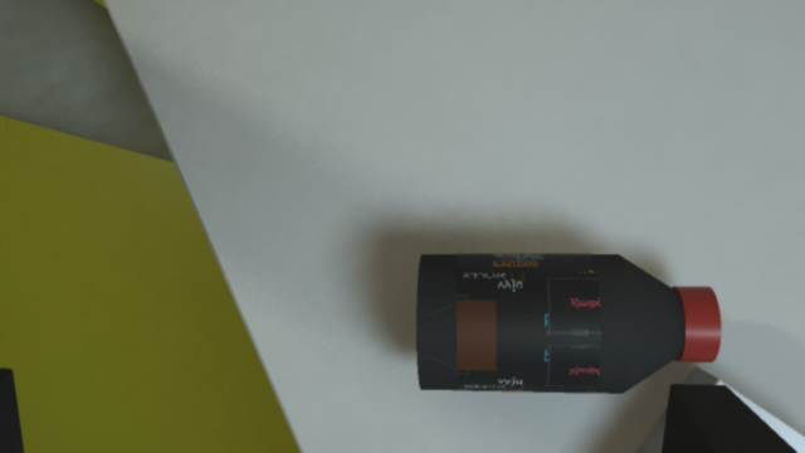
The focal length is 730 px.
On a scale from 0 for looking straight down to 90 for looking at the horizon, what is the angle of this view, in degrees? 6 deg
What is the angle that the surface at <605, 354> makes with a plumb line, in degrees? 72 deg
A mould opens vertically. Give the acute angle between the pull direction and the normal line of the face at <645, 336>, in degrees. 34 deg
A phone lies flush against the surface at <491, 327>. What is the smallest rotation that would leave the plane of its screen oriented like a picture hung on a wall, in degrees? 88 deg
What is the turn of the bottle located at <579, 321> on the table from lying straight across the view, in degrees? 0 deg
